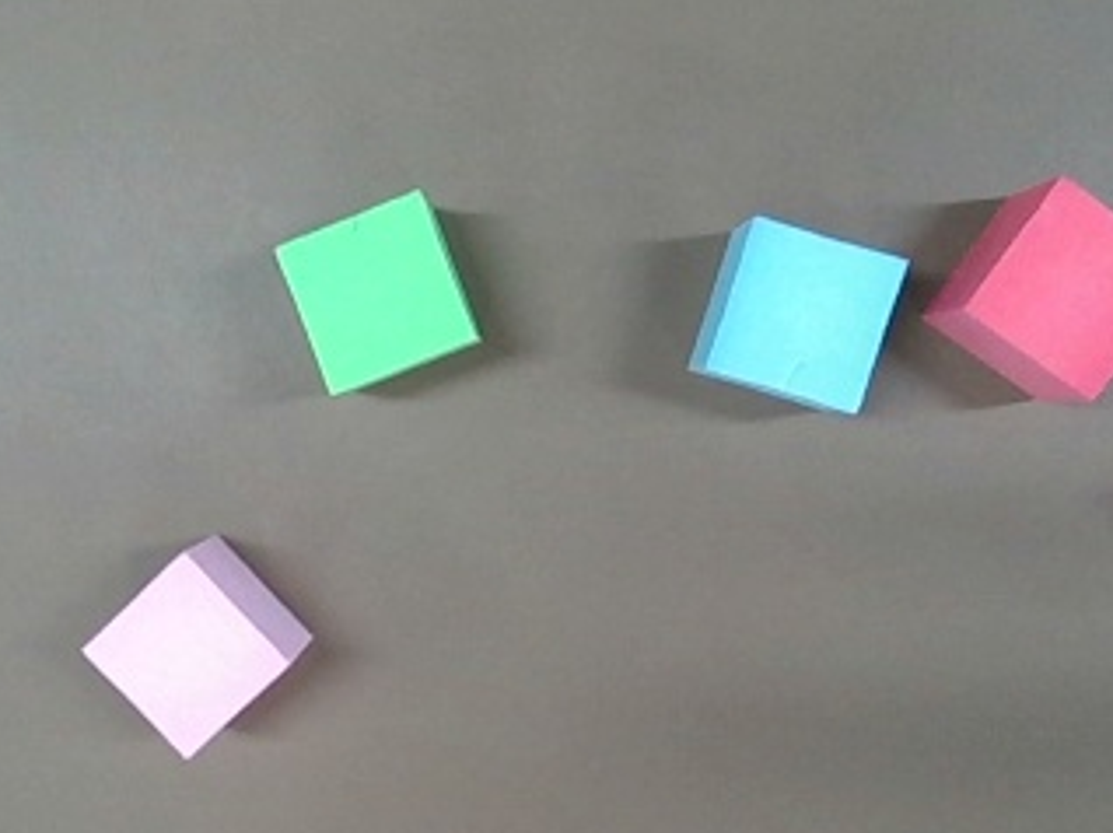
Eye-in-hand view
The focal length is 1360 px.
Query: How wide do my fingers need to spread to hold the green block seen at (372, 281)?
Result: 2.4 inches.
